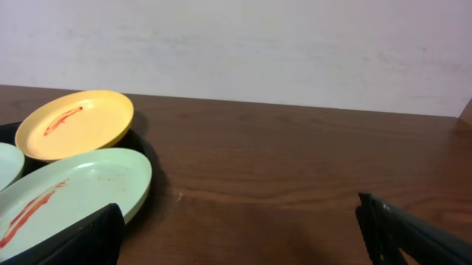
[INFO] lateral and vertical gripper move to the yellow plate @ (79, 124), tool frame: Left 27.8 centimetres, down 9.4 centimetres
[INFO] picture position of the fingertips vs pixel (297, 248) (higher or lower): Higher
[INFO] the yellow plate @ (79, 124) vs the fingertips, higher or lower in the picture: Higher
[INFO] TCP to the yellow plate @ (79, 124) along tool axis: 31.7 centimetres
